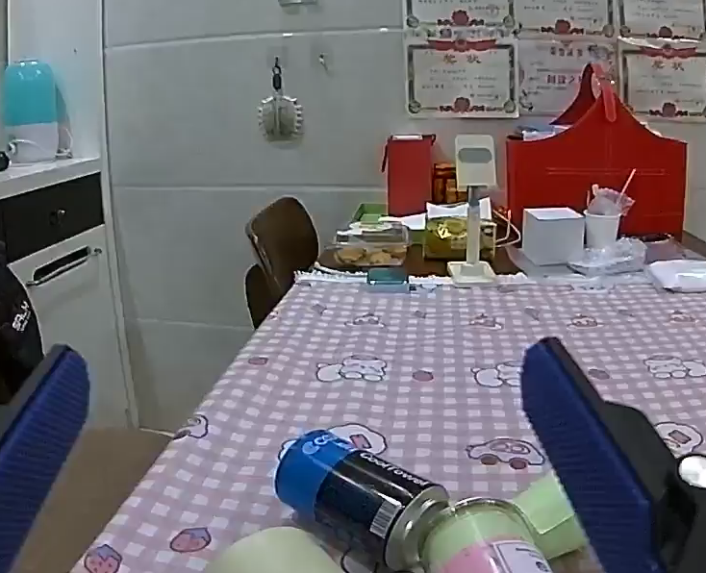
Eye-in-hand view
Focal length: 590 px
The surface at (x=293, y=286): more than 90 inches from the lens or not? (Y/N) N
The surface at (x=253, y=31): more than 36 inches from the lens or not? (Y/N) Y
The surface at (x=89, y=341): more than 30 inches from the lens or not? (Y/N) Y
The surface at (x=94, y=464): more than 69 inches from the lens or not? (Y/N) N
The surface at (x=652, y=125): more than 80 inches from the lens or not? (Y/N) N
